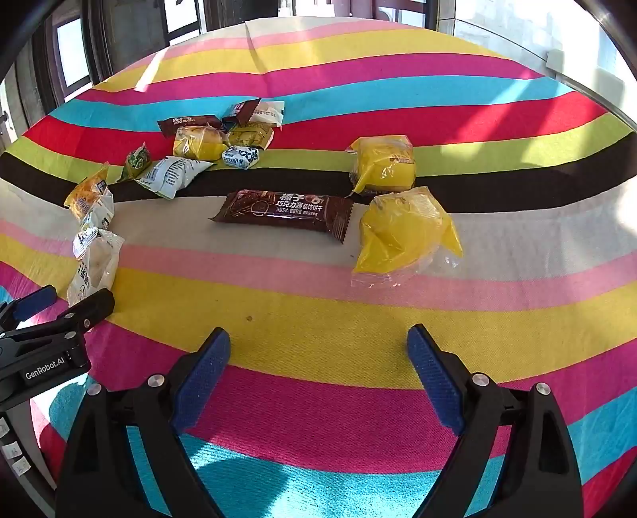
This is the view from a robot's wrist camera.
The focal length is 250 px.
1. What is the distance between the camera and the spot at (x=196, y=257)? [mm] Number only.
150
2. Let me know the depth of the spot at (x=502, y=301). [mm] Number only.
123
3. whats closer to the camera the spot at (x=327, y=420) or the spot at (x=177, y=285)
spot at (x=327, y=420)
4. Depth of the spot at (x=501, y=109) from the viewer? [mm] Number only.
182
